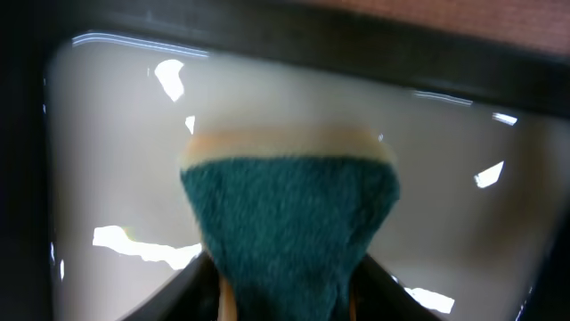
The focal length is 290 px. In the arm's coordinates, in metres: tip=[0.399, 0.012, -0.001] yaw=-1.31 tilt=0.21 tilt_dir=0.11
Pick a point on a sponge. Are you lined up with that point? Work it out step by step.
Sponge: pixel (291, 187)
Going straight down, the gripper lands at: (282, 263)
Offset right in the picture ≈ 0.002 m
Offset up in the picture ≈ 0.031 m
Picture right, in the arm's axes = (cos(yaw), sin(yaw)) = (cos(-1.31), sin(-1.31)) = (0.258, -0.966)
Picture up, in the arm's axes = (-sin(yaw), cos(yaw)) = (0.966, 0.258)
Move = offset right × picture right + offset up × picture up = 0.002 × (0.258, -0.966) + 0.031 × (0.966, 0.258) = (0.030, 0.006) m
New position = tip + move = (0.399, 0.012) + (0.030, 0.006) = (0.429, 0.018) m
Distance to move = √(0.030² + 0.006²) = 0.031 m
Lined up (within 0.02 m)? 0.031 ≥ 0.02, so no
